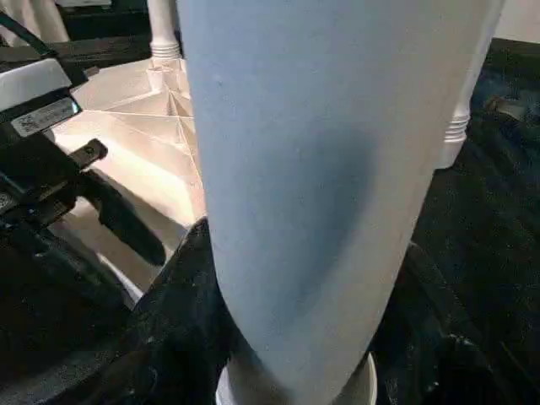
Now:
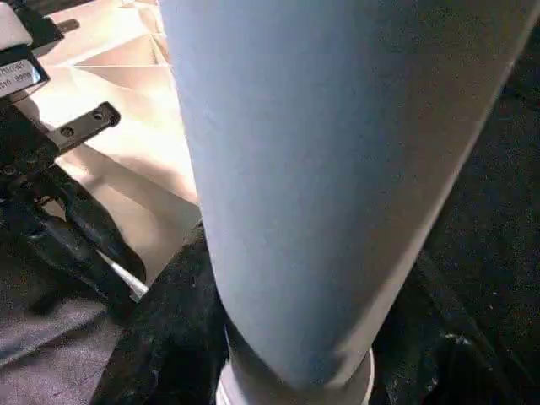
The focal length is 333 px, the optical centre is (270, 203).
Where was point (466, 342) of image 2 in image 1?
on the gripper
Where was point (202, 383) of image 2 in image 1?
on the gripper
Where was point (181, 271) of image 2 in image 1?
on the gripper
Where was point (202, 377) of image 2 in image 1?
on the gripper
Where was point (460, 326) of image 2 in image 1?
on the gripper
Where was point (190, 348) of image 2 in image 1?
on the gripper
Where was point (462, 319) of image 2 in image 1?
on the gripper
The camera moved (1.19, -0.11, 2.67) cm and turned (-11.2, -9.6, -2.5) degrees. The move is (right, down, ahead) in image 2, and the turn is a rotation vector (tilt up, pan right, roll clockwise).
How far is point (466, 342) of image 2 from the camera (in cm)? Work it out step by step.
Match in image 1: it moves with the camera, so can't triangulate
Depth by eye ≈ 6.0 cm
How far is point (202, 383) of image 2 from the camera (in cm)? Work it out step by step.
Match in image 1: it moves with the camera, so can't triangulate
Depth by eye ≈ 6.6 cm
